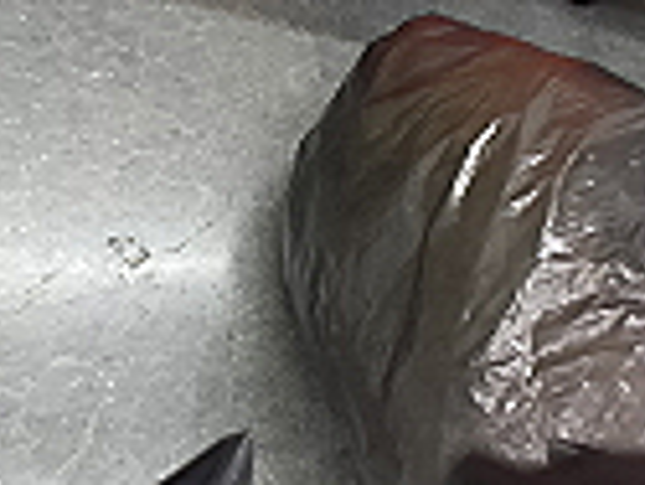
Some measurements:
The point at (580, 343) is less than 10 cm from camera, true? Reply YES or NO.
NO.
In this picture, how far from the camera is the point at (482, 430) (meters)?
Approximately 0.165 m.
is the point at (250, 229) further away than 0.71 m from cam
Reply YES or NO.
NO.
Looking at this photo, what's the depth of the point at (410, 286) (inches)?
Approximately 8.2 in.
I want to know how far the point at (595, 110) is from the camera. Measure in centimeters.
Approximately 21.9 cm.
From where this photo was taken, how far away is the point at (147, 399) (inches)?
Approximately 12.3 in.
